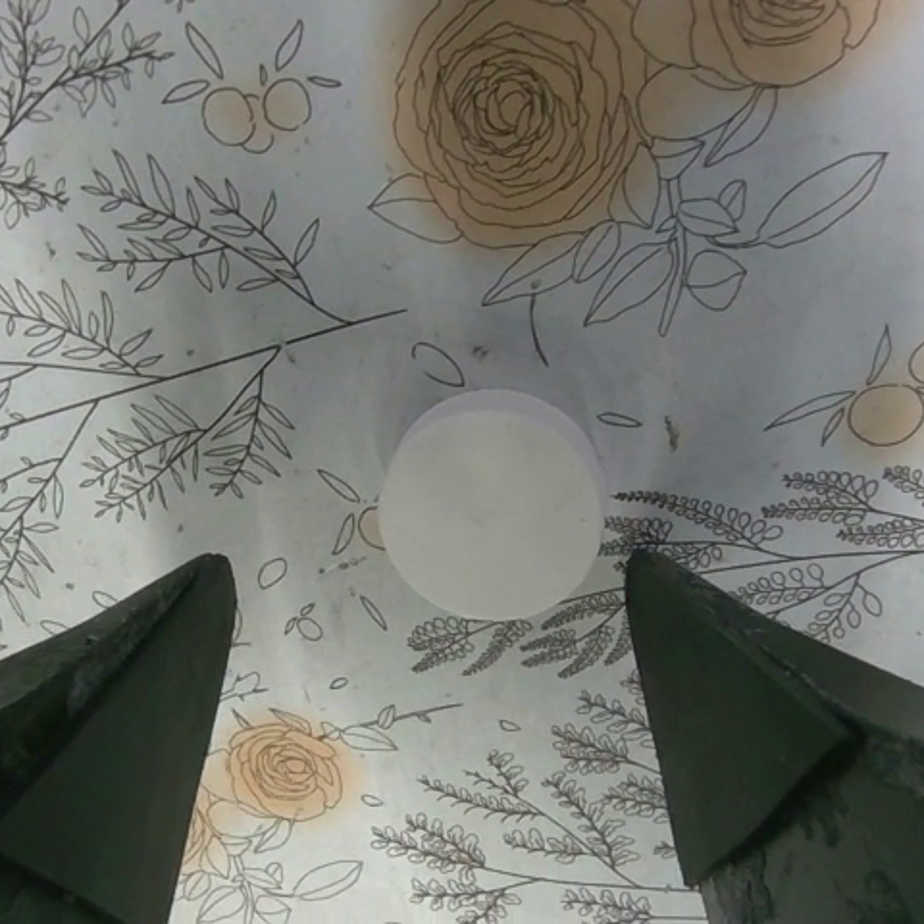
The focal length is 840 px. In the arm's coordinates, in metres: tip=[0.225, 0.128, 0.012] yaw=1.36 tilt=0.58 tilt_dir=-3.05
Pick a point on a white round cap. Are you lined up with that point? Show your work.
White round cap: at (495, 486)
Spot straight below the gripper: (429, 572)
Gap right in the image ≈ 0.012 m
Gap up in the image ≈ 0.017 m
Image right, in the arm's axes = (cos(yaw), sin(yaw)) = (cos(1.36), sin(1.36)) = (0.209, 0.978)
Image up, in the arm's axes = (-sin(yaw), cos(yaw)) = (-0.978, 0.209)
Move = gap right × image right + gap up × image up = 0.012 × (0.209, 0.978) + 0.017 × (-0.978, 0.209) = (-0.014, 0.015) m
Target = tip + move = (0.225, 0.128) + (-0.014, 0.015) = (0.211, 0.143) m
Length of the move = √((-0.014)² + 0.015²) = 0.021 m
Lined up (within 0.02 m)? 0.021 ≥ 0.02, so no
